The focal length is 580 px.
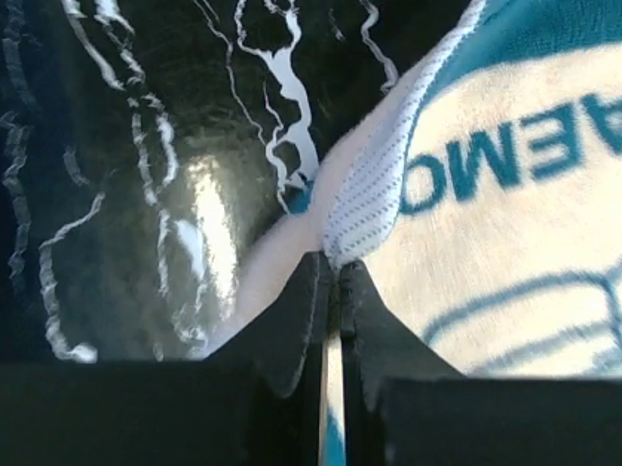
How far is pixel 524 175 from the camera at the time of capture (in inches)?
8.66

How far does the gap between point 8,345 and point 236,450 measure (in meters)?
0.253

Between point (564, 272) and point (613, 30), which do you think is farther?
point (564, 272)

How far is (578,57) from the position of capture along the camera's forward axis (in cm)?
20.5

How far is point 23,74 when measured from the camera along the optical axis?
22.2 cm

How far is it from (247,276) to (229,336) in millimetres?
28

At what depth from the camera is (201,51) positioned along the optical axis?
0.713ft

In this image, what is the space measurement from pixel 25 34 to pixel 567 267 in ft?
0.754

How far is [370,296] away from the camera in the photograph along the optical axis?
4.40 inches

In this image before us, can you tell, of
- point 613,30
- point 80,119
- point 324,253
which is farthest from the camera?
point 80,119

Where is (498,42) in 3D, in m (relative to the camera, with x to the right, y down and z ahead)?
(0.067, -0.068, 0.199)

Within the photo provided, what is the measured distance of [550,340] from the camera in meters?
0.240

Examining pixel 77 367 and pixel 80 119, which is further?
pixel 80 119

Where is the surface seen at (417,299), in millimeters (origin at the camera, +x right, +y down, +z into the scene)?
(43, 26, 233)

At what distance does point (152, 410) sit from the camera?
0.034m

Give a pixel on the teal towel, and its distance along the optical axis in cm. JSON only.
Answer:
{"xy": [610, 177], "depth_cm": 22.0}

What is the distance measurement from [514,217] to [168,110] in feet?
0.465

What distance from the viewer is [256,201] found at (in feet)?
0.769
